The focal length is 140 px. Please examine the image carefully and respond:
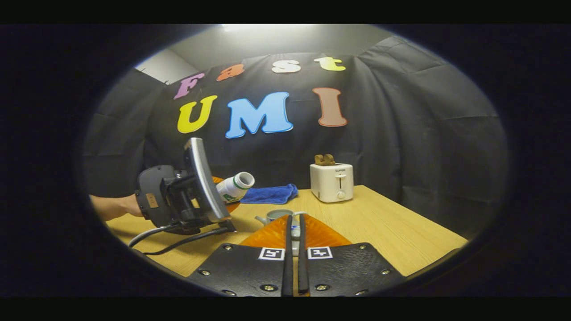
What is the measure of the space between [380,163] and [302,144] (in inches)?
16.45

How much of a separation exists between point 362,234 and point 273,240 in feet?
0.794

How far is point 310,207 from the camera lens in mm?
431

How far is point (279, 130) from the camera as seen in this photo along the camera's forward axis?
0.619 m

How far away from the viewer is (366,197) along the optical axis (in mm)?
449

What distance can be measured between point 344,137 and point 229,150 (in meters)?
0.586

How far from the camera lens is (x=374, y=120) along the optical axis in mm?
535

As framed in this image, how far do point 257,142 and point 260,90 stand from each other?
0.342 metres

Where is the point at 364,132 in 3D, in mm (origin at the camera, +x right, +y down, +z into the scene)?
(402, -227, 572)

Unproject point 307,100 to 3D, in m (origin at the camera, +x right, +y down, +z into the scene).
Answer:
(0.109, -0.407, 0.583)

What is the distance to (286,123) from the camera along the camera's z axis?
61.1 centimetres

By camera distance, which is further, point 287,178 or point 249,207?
point 287,178

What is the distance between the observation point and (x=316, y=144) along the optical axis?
0.621 metres

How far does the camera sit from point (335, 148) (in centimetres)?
61.6

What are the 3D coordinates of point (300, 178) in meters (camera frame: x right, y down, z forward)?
(0.072, 0.037, 0.656)

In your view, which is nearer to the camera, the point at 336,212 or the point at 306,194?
the point at 336,212

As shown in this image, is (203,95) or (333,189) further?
(203,95)

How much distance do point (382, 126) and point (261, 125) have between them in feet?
2.054

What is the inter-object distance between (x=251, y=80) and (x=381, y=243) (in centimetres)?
95.6

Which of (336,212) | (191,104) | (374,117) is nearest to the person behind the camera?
(336,212)

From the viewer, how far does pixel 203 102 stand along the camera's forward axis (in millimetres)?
631

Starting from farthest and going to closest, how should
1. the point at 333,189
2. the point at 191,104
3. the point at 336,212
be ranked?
the point at 191,104 → the point at 333,189 → the point at 336,212

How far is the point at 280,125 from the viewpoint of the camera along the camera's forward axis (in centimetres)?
61.5
